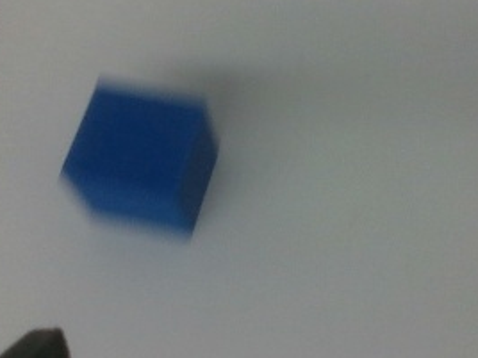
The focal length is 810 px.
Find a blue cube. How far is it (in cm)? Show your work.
Location: (141, 152)
Edge pixels: (127, 219), (155, 92)
Size in pixels = √((155 − 127)² + (219 − 92)²) = 130 px
Actual size ≈ 6.0 cm
Depth = focal length × actual size ÷ size in pixels = 810 × 6.0 ÷ 130 = 37.4 cm
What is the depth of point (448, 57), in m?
0.411
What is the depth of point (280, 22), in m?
0.428
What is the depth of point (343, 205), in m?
0.380
